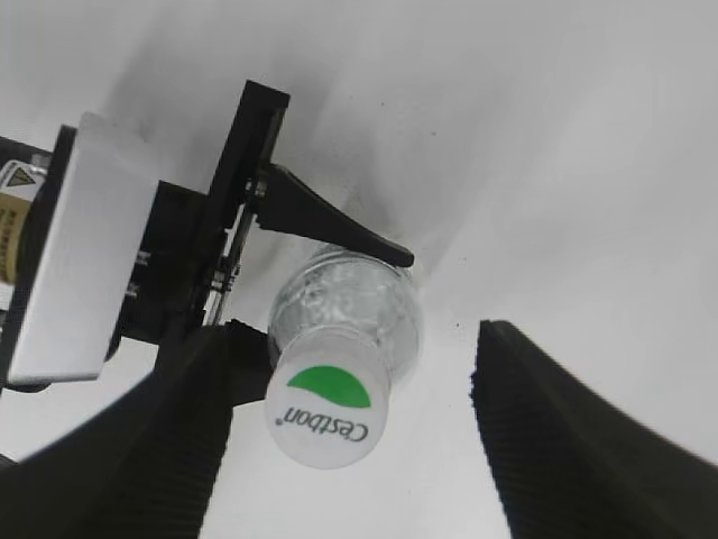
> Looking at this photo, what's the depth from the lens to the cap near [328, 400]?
13.4 cm
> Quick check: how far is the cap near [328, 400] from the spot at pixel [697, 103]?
25.9 cm
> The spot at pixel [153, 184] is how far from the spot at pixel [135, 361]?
21.7 cm
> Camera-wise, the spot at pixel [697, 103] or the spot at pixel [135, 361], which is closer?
The spot at pixel [697, 103]
